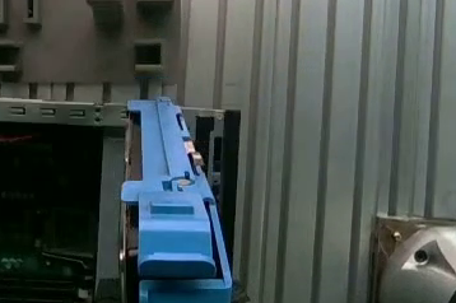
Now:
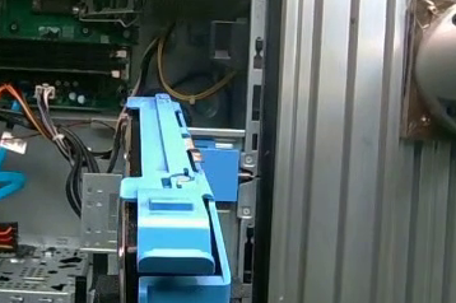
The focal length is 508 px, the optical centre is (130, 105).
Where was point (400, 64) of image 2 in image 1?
[364, 286]
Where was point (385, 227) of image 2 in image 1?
out of view
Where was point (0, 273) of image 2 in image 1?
out of view
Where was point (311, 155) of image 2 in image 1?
out of view
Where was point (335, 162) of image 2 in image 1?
out of view
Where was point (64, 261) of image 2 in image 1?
out of view
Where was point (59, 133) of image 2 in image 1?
out of view
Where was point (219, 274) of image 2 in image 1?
on the gripper
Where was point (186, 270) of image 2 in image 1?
on the gripper
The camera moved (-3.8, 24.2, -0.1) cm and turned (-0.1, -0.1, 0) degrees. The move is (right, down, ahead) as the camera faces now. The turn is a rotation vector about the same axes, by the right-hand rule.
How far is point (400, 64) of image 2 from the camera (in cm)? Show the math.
Same point in image 1: (364, 286)
Lens distortion: small
With the camera's turn undone = (364, 286) rotated by (0.1, 0.1, 0) degrees = (365, 285)
Shift in y = 285 - 64 = 221 px
Pixels from centre = 285 - 105 = 180 px
Depth = (focal length * move down - pixels from centre * move ahead) / shift = (508 * 24.2 - 180 * (-0.1)) / 221 = (12293.6 - (-18)) / 221 = 12311.6 / 221 = 55.7 cm
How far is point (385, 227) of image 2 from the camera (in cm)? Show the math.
Same point in image 1: out of view, so can't triangulate
Estimated depth ≈ 54.8 cm
